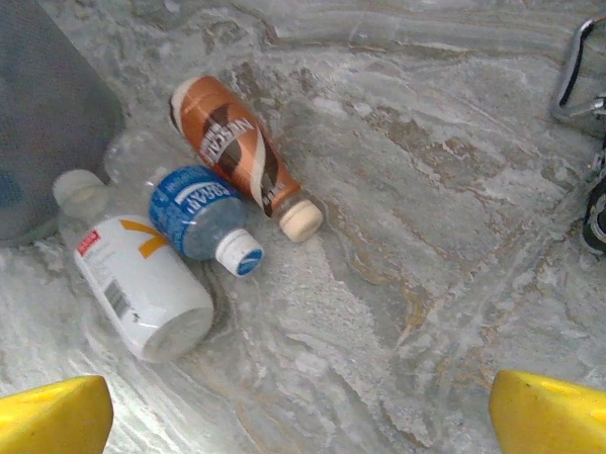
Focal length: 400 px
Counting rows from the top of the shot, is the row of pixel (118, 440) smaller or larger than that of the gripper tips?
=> The row number is larger for pixel (118, 440).
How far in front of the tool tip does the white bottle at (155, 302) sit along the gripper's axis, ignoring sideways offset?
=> In the pointing direction, the distance still to close between the jaws and the white bottle at (155, 302) is 152 mm.
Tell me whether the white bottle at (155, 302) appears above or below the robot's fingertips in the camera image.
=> In the camera image, the white bottle at (155, 302) is above the robot's fingertips.
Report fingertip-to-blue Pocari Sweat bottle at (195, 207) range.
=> The gap between the jaw tips and the blue Pocari Sweat bottle at (195, 207) is about 212 mm.
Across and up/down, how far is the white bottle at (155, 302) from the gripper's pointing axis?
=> The alignment correction needed for the white bottle at (155, 302) in the gripper frame is 95 mm to the left and 76 mm down.
